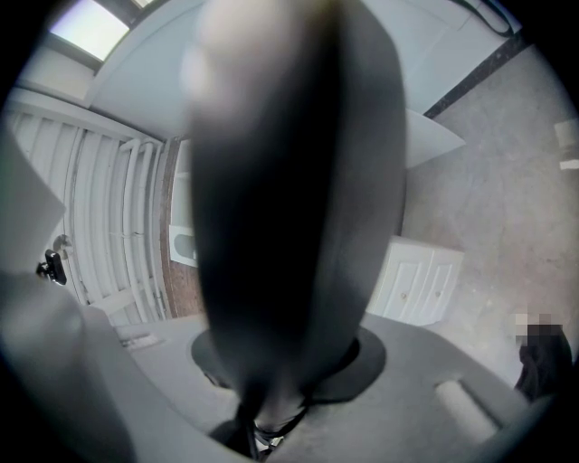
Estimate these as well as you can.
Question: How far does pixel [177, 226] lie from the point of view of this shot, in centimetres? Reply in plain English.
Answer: 90.5 cm.

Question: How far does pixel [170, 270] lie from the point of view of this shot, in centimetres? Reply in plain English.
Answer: 134.5 cm.

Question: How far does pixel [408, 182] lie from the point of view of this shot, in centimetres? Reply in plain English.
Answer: 90.3 cm.

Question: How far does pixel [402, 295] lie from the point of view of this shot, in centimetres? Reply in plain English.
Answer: 43.9 cm.

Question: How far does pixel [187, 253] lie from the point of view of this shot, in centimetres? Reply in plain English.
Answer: 92.2 cm.

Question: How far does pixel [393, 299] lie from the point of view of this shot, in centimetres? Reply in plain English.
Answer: 44.5 cm.

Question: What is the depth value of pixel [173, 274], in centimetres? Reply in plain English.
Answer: The depth is 134.6 cm.

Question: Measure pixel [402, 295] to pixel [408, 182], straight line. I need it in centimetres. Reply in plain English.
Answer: It's about 97.5 cm.

